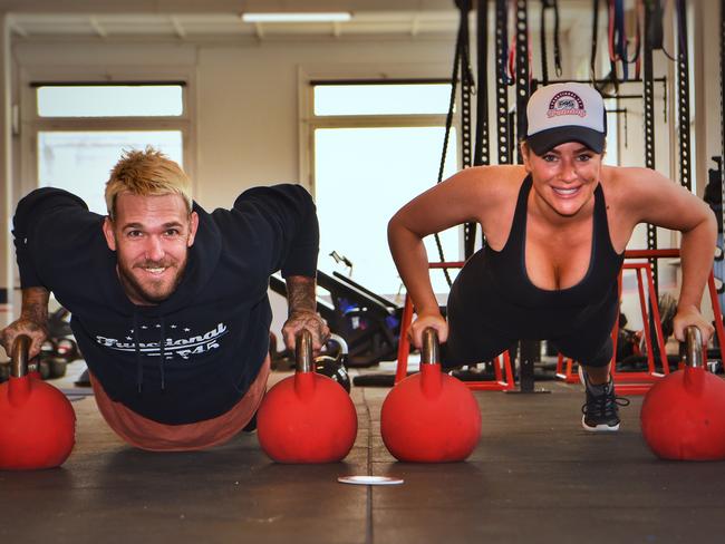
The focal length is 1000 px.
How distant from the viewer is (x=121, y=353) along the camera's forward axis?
253 cm

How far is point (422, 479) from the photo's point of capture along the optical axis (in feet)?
7.21

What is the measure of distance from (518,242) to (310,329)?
23.1 inches

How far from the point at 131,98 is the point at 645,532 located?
1025 cm

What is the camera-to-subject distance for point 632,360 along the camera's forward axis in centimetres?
639

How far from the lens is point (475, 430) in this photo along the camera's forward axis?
2.46 meters

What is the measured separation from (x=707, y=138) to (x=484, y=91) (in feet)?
12.8

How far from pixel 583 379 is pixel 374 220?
8234 millimetres

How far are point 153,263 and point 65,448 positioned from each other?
538mm

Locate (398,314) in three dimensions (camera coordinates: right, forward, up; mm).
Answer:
(241, 6645, -286)

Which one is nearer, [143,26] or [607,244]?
[607,244]

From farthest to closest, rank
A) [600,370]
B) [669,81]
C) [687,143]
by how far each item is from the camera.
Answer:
[669,81], [687,143], [600,370]

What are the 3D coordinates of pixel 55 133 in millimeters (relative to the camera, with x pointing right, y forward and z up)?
(-3432, 11156, 1551)

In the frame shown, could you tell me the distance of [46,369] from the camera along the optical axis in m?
7.26

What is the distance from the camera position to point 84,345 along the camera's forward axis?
262 centimetres

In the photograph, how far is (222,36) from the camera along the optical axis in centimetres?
1102

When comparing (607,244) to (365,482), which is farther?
(607,244)

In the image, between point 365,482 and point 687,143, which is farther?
point 687,143

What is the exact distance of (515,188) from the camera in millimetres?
2604

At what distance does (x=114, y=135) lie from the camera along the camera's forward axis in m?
11.2

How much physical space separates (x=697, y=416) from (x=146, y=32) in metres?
9.51

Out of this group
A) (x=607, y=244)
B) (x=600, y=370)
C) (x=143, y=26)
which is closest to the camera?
(x=607, y=244)

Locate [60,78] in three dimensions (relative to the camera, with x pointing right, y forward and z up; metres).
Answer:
(-3.33, 11.04, 2.14)
